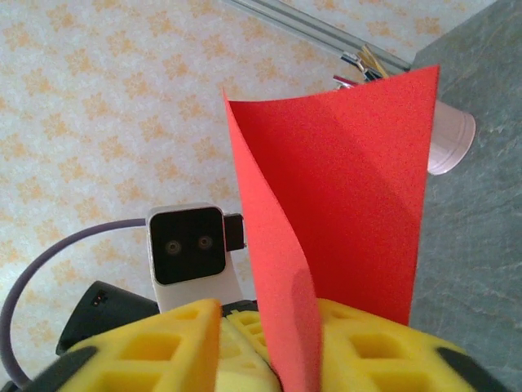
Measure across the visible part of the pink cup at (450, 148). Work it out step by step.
Real size: about 7.9 cm
Endpoints: (448, 170), (456, 110)
Size in pixels = sqrt((456 - 448)^2 + (170 - 110)^2) = 61 px
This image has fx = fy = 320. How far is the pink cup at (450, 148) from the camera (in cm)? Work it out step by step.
Distance from the camera = focal length * real size / size in pixels = 320 * 7.9 / 61 = 41.4 cm
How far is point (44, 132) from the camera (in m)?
0.659
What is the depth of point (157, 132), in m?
0.681
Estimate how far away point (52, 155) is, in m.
0.661
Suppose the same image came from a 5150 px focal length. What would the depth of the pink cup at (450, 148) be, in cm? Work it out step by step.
Distance from the camera = focal length * real size / size in pixels = 5150 * 7.9 / 61 = 667.0 cm
